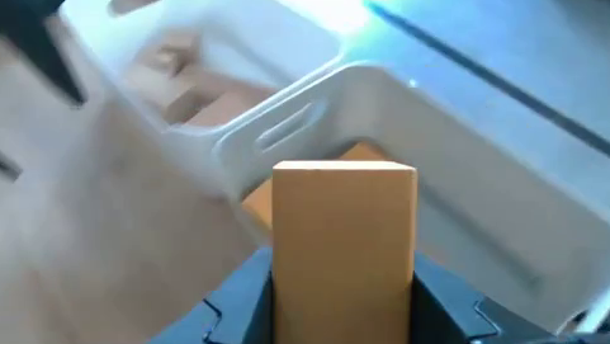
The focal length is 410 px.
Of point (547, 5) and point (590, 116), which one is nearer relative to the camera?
point (590, 116)

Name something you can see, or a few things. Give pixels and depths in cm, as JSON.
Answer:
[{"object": "orange block", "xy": [345, 225], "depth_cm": 8.3}]

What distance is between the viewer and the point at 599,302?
0.661ft

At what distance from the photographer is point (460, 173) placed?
274mm

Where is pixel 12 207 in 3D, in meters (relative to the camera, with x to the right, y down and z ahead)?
(-0.216, 0.026, 0.293)

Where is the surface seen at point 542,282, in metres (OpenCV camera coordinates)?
(0.149, 0.070, 0.259)

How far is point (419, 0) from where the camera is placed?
6.673 feet

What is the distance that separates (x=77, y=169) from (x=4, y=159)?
63 mm

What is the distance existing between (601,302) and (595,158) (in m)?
1.600

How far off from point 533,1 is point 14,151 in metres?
2.433

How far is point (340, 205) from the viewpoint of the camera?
83mm

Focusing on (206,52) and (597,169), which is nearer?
(206,52)

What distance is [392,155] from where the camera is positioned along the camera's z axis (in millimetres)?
316

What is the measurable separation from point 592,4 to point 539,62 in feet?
2.103

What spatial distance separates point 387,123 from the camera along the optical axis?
12.20 inches

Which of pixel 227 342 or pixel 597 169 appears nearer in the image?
pixel 227 342

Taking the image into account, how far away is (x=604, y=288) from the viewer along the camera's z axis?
0.681 ft

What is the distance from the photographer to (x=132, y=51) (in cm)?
35.6
